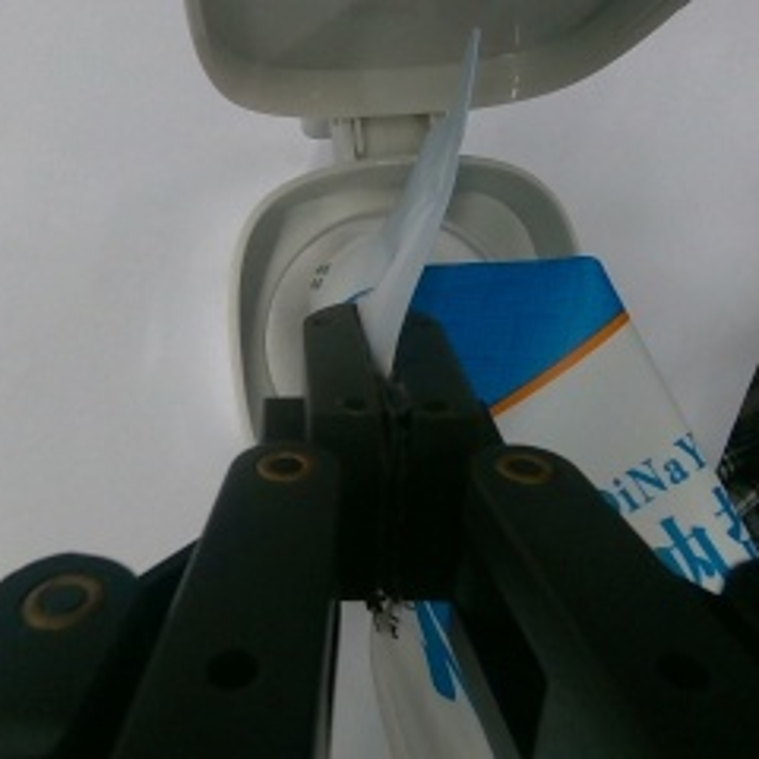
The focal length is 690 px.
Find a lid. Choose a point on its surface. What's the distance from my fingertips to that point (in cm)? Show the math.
Where the fingertips would meet: pixel (380, 392), depth ≈ 11.2 cm
Lid: pixel (308, 58), depth ≈ 12.3 cm
Ahead = object depth - fingertip depth = 12.3 - 11.2 = 1.1 cm
Right of the fingertips ≈ -1.2 cm
Down from the fingertips ≈ -6.0 cm
Total distance = sqrt(ahead^2 + right^2 + down^2) = sqrt(1.1^2 + (-1.2)^2 + (-6.0)^2) = 6.2 cm
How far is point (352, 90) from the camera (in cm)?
13.1
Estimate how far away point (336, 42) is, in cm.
12.0
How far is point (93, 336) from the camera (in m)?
0.234
